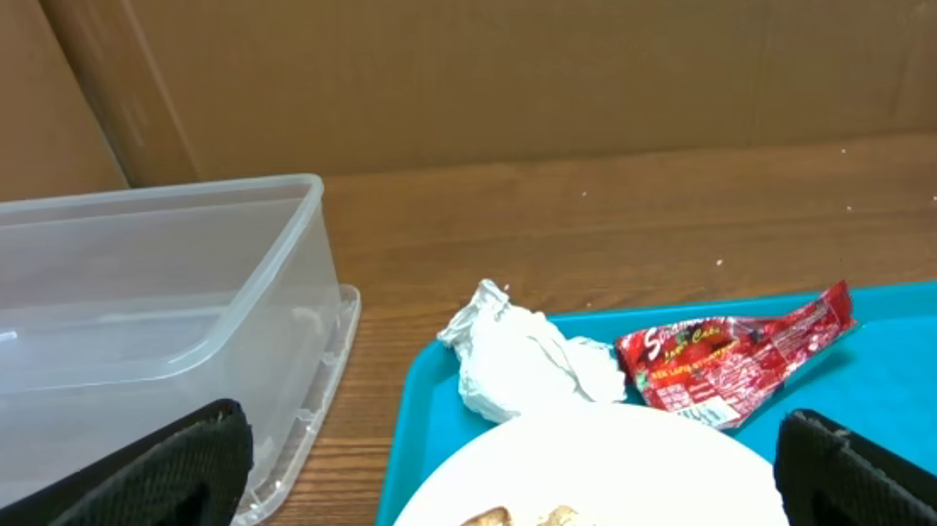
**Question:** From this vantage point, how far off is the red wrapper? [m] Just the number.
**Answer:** 0.307

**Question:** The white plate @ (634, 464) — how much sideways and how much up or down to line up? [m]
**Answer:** right by 0.055; down by 0.135

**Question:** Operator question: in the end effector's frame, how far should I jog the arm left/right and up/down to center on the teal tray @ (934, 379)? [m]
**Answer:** right by 0.229; down by 0.129

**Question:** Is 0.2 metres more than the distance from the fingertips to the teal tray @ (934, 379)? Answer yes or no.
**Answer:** No

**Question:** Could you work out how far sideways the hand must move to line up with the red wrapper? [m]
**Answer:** right by 0.108

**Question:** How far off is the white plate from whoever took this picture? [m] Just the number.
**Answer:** 0.255

